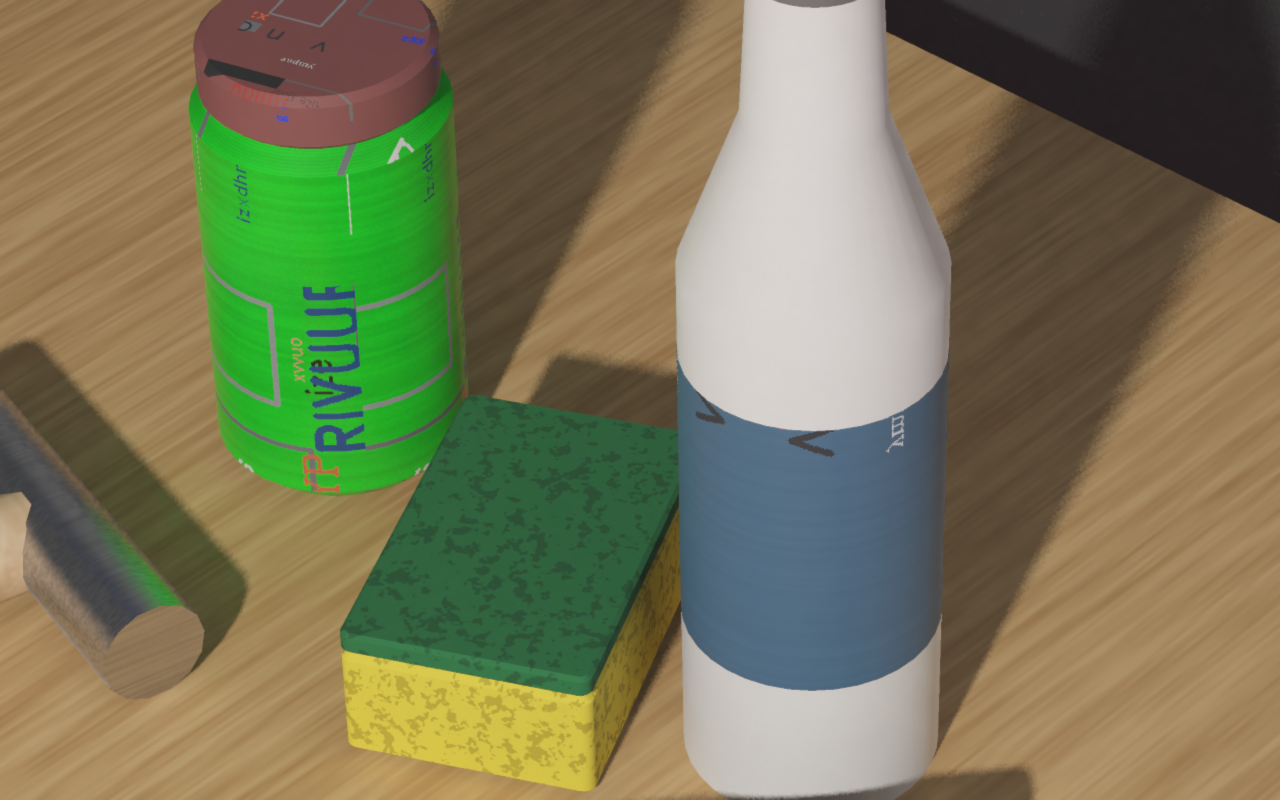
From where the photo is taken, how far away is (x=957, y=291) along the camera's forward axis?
1.238 meters

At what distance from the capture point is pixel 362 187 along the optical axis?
43.78 inches

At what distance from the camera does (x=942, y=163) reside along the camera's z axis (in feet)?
4.212

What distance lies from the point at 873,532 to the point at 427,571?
0.121 meters

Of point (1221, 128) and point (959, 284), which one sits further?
point (1221, 128)

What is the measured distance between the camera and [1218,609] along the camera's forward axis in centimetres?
113.5

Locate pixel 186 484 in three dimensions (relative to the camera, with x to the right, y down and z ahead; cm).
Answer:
(-11.4, 2.1, 118.0)

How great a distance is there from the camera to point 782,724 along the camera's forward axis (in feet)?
3.487

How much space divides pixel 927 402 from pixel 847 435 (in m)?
0.022

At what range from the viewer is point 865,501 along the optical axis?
1.023 m

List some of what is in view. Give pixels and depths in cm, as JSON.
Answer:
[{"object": "sponge", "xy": [519, 595], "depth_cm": 108.8}]

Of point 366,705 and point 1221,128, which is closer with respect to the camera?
point 366,705

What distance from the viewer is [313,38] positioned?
3.668ft

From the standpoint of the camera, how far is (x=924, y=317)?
39.52 inches

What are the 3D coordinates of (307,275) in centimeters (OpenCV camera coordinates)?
(-8.0, -3.0, 112.6)

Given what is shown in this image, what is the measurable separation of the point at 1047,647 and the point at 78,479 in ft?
0.790

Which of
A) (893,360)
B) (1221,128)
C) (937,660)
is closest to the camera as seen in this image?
(893,360)

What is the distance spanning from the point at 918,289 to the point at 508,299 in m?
0.256
